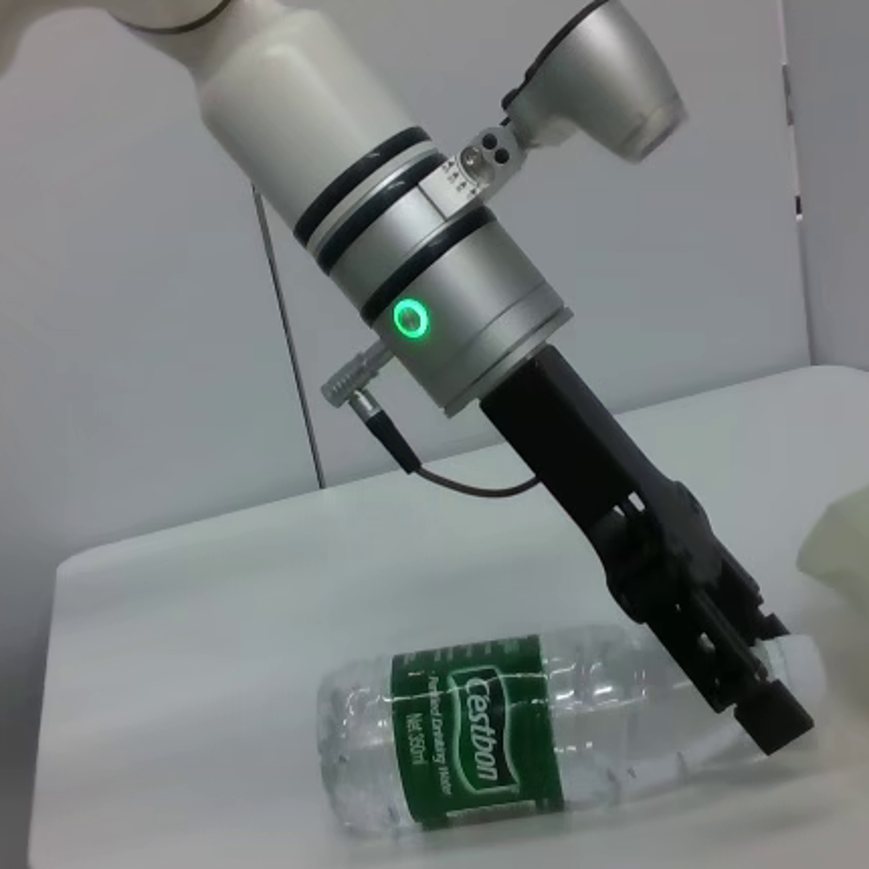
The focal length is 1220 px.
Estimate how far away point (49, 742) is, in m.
0.56
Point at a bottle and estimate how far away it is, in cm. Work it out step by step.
Pixel: (583, 716)
Edges: (523, 638), (549, 810)
Size in the image = √((549 − 523)² + (810 − 638)²) = 174 px
Actual size ≈ 6.1 cm
Distance = focal length × actual size / size in the image = 1220 × 6.1 / 174 = 42.8 cm
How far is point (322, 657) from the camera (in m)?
0.59
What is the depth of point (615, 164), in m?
0.90
